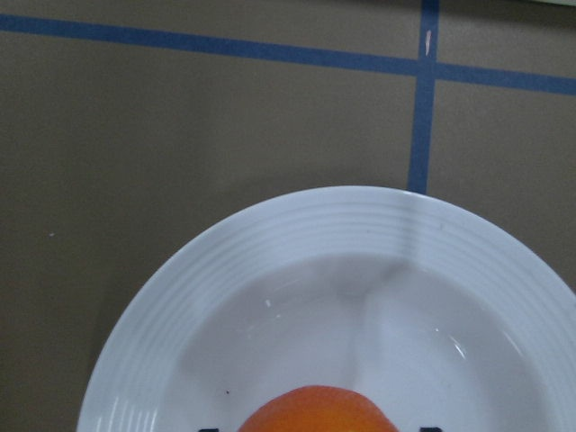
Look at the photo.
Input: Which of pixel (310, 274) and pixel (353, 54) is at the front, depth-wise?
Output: pixel (310, 274)
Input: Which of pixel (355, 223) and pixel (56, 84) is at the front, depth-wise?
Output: pixel (355, 223)
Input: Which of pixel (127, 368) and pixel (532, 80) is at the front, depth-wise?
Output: pixel (127, 368)
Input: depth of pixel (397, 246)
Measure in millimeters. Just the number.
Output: 176
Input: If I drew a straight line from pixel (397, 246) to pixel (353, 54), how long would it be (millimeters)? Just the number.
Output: 112
